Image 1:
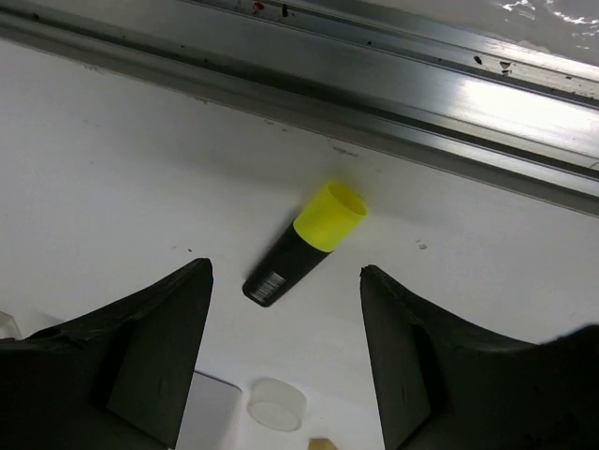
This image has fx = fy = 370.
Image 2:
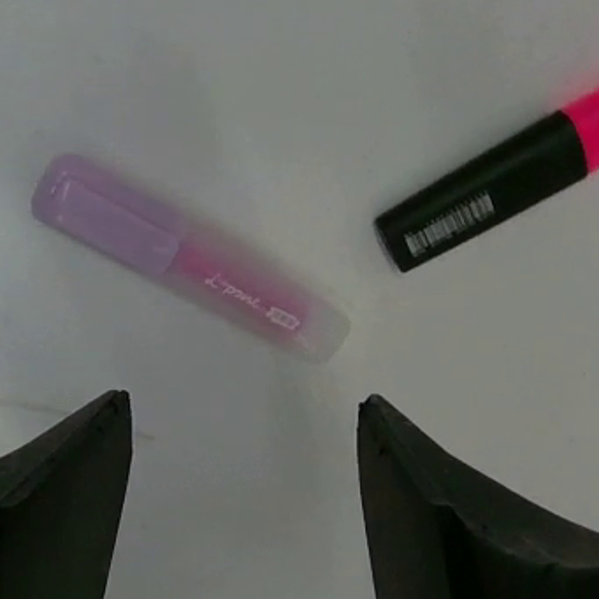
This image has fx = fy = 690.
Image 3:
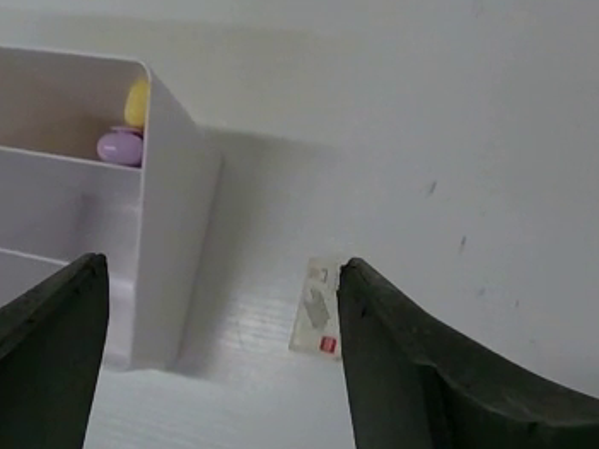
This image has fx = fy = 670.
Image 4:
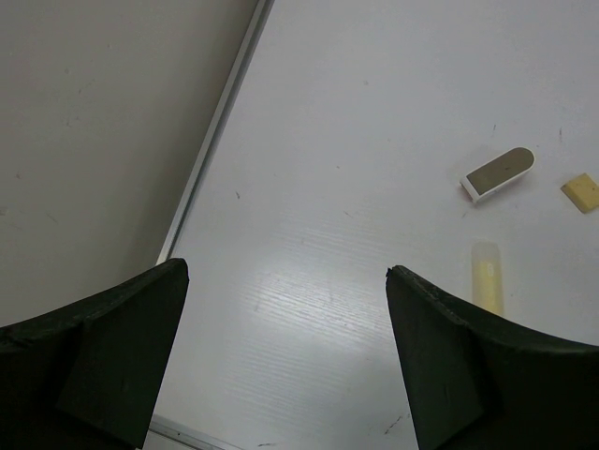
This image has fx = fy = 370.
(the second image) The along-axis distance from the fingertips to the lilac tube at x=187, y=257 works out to 8.4 centimeters.
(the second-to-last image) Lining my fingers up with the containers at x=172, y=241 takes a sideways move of 3.6 centimeters to the left.
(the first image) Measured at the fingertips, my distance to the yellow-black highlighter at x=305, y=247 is 5.5 centimeters.
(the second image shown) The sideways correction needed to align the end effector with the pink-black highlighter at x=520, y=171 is 9.1 centimeters to the right.
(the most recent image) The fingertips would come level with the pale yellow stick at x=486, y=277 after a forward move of 10.3 centimeters.
